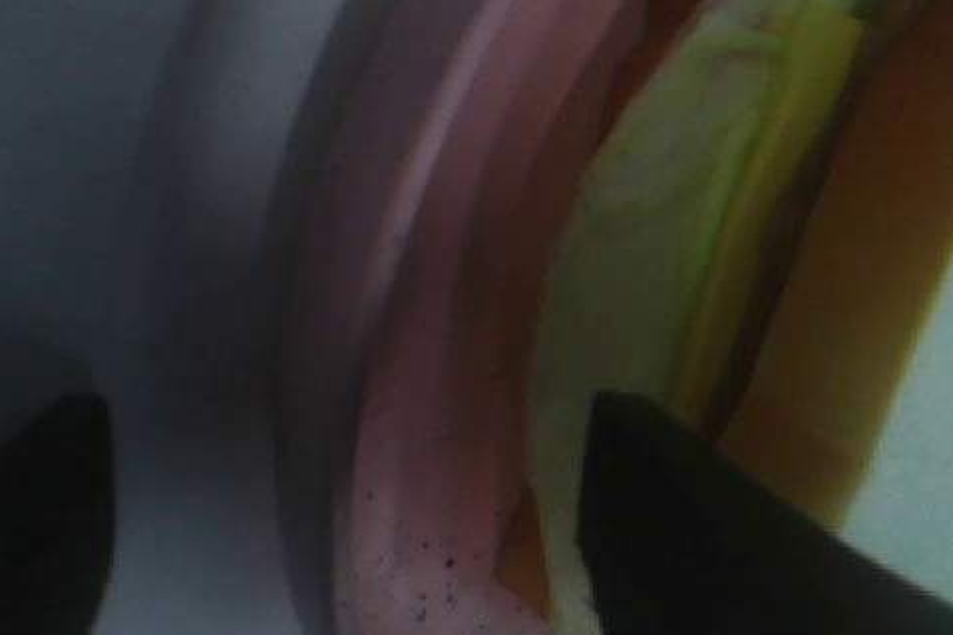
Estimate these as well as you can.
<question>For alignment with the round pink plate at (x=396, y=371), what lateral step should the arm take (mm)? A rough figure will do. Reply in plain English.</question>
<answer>Roughly 8 millimetres to the right for the round pink plate at (x=396, y=371).</answer>
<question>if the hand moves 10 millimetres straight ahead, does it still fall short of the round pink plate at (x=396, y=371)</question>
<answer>Yes.</answer>
